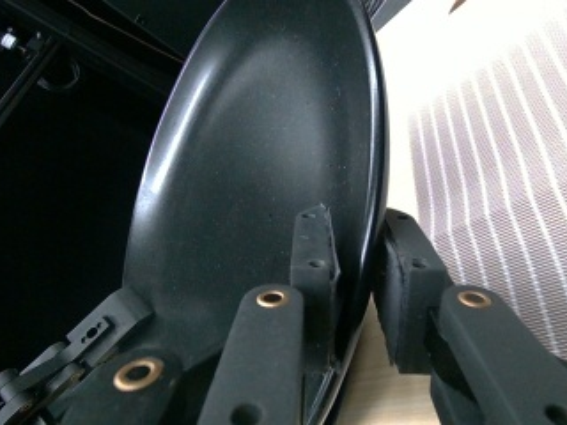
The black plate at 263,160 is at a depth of 7.5 inches.
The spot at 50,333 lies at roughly 47.8 inches from the camera.
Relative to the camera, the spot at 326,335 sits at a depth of 3.0 inches.
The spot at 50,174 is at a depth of 51.3 inches.
